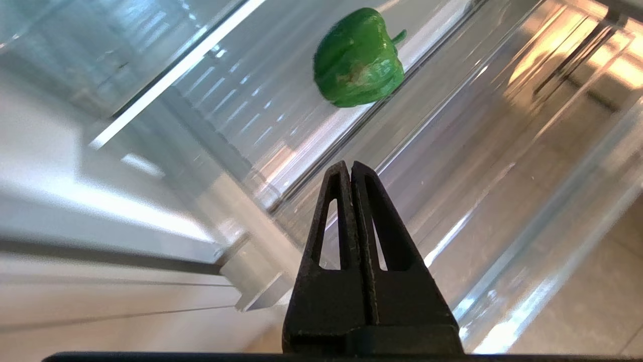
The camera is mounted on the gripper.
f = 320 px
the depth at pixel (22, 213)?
0.194 m
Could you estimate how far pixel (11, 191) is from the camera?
0.187 m
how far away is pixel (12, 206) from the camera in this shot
0.190 m
